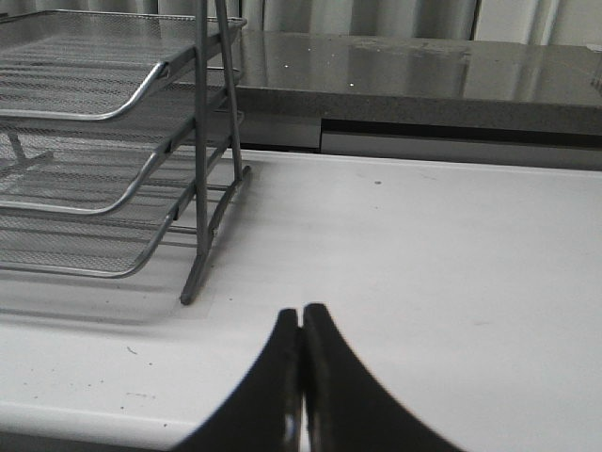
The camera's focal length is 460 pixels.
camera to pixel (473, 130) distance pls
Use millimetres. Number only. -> 655
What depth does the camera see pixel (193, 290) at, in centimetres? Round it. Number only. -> 39
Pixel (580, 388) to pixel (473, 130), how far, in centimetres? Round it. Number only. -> 41
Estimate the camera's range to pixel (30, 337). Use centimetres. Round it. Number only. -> 35
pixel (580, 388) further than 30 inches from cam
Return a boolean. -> false
